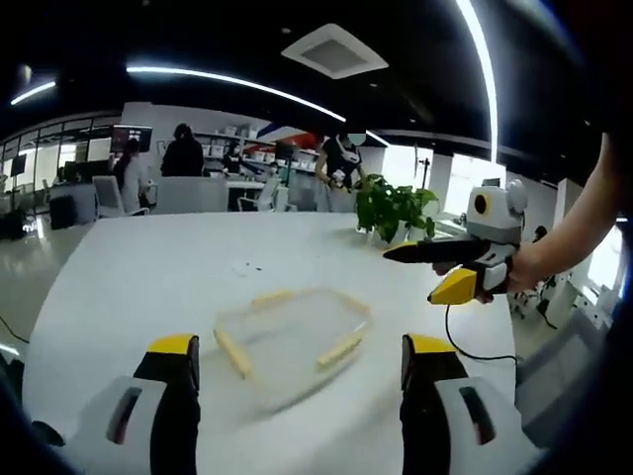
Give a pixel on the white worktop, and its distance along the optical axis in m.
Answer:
(158,276), 0.340 m

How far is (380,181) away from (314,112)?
5.136m

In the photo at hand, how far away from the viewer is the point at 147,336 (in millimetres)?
198

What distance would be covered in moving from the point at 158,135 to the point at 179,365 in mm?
5657

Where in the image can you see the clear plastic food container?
(290, 342)

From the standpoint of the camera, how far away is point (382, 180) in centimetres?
83.1

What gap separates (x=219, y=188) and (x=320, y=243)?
82.9 centimetres

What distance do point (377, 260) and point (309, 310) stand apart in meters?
0.373

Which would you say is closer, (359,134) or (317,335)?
(317,335)

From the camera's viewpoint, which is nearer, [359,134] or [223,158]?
[359,134]

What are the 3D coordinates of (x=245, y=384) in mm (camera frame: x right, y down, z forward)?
(-72, 162, 185)

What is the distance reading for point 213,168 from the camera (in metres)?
4.647

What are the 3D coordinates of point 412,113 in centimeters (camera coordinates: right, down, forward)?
(208.9, -255.9, 332.9)

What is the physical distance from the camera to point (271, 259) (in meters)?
0.531

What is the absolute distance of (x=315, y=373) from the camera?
220 mm

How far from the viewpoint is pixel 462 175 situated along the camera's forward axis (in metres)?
4.433

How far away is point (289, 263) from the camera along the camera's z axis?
529 mm

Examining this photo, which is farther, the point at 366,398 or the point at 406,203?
the point at 406,203

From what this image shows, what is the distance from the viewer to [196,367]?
0.257 ft
